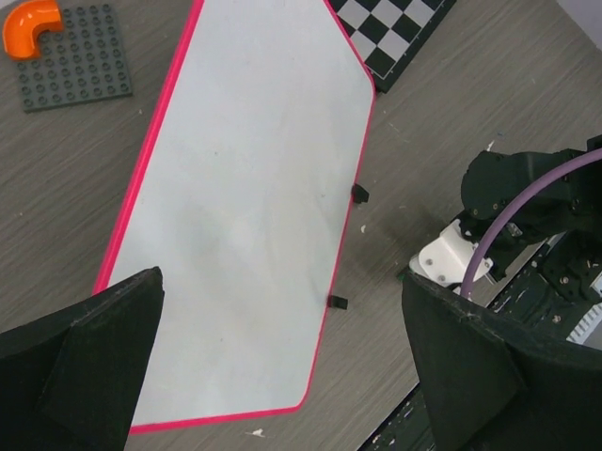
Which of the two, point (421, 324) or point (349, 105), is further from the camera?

point (349, 105)

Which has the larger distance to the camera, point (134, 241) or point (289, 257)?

point (289, 257)

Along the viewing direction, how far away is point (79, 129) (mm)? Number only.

487

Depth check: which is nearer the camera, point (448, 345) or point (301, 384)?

point (448, 345)

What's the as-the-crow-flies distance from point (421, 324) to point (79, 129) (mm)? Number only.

498

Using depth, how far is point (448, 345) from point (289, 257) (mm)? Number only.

305

